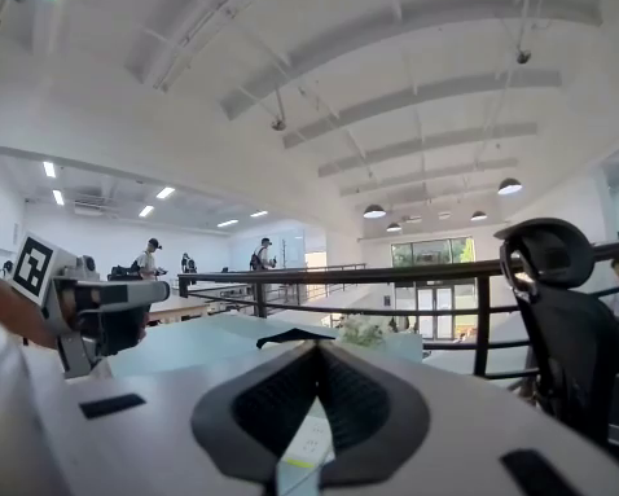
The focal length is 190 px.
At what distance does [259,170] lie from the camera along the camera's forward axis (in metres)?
3.511

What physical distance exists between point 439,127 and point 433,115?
1.553ft

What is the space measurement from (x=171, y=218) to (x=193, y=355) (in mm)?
6316

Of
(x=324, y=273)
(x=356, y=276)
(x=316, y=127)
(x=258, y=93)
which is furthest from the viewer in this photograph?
(x=316, y=127)

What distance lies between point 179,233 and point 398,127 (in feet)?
21.874

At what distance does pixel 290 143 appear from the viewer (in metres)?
3.873

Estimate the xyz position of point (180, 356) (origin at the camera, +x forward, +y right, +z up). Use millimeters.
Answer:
(572, -452, -380)

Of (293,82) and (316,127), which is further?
(316,127)

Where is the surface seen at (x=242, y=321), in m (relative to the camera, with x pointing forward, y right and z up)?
(1.053, -0.380, -0.419)

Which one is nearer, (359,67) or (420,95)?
(359,67)

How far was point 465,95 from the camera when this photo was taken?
2.095 m

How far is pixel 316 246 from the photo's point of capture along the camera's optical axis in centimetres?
548.4

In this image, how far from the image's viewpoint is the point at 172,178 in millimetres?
2237

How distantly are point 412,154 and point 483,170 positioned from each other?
7.195 feet

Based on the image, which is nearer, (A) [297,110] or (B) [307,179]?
(A) [297,110]

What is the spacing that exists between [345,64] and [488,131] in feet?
11.437

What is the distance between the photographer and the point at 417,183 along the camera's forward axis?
5272 mm

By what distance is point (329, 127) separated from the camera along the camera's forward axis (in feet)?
11.055

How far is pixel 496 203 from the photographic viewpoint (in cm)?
457.9

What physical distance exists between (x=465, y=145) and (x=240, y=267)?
705.3cm

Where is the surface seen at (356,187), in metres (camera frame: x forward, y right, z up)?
(5.643, 1.425, 1.848)

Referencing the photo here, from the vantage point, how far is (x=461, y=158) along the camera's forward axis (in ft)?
12.783

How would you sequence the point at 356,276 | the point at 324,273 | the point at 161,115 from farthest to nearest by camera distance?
the point at 161,115 > the point at 324,273 > the point at 356,276
